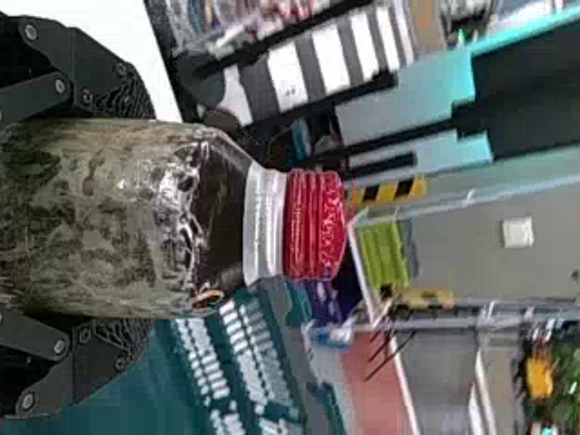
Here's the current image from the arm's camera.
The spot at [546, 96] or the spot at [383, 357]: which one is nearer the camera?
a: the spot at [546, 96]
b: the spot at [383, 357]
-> a
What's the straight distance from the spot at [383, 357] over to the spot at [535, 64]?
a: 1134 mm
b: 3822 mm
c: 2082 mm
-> c
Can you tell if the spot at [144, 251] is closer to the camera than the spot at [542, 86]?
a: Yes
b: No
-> a
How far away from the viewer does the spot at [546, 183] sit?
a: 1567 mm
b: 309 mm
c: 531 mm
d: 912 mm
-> a
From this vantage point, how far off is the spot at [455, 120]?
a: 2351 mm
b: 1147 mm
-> b
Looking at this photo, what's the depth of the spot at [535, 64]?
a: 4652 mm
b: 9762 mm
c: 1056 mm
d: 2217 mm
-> c
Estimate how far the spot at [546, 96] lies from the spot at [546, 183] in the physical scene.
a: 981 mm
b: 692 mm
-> b
